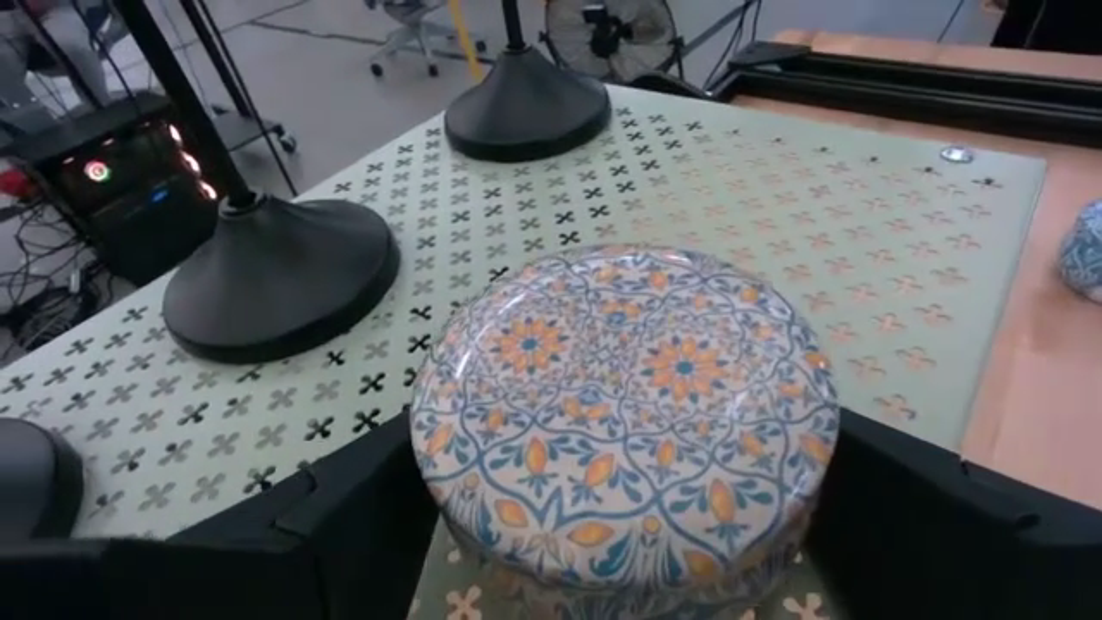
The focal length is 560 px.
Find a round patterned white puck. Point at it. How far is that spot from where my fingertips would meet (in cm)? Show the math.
Where the fingertips would meet: pixel (607, 413), depth ≈ 11.0 cm
Round patterned white puck: pixel (624, 414), depth ≈ 7.8 cm
Ahead = object depth − fingertip depth = 7.8 − 11.0 = -3.2 cm
Right of the fingertips ≈ 0.0 cm
Down from the fingertips ≈ -0.5 cm
Total distance = √(ahead² + right² + down²) = √((-3.2)² + 0.0² + (-0.5)²) = 3.2 cm
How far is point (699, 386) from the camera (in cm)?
8.0
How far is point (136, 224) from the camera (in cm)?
183.9
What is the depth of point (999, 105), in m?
0.427
